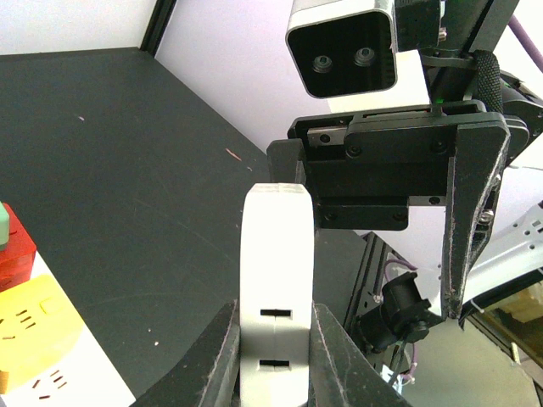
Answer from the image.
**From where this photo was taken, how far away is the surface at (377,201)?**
18.9 centimeters

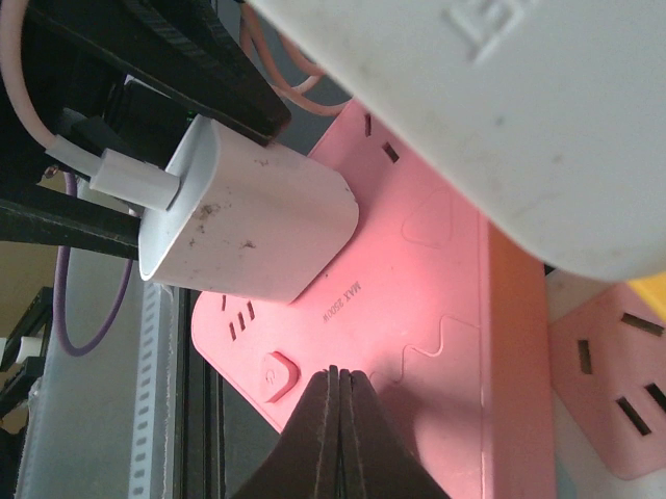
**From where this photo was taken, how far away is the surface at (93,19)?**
7.9 centimeters

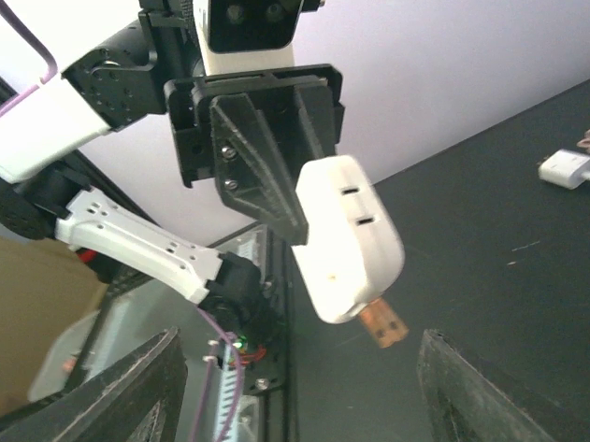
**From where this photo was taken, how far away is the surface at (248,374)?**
52.7 centimeters

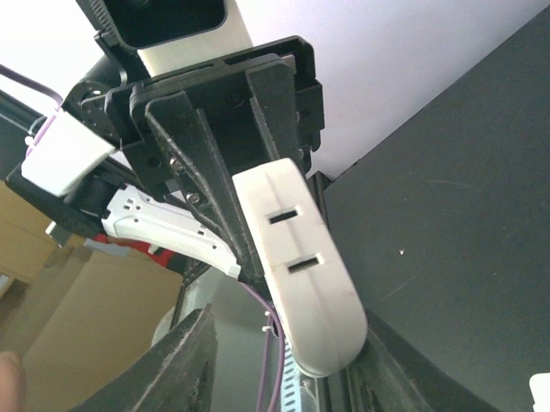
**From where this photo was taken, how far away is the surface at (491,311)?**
32.7 centimeters

